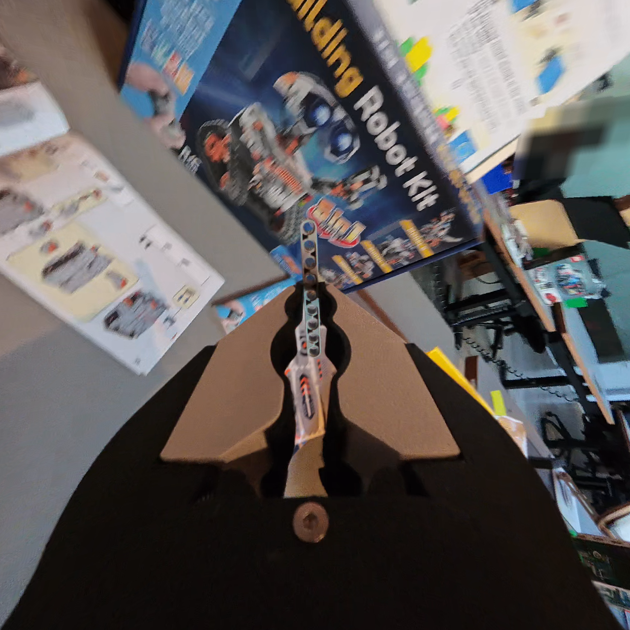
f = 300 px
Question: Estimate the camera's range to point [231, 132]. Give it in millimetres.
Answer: About 286 mm

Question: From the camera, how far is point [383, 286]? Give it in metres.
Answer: About 0.573 m

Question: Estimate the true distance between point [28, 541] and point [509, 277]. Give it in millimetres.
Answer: About 2137 mm

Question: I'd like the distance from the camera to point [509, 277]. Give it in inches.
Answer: About 71.3 in

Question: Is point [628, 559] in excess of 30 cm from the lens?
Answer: Yes

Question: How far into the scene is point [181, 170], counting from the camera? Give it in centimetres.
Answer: About 33.5 cm

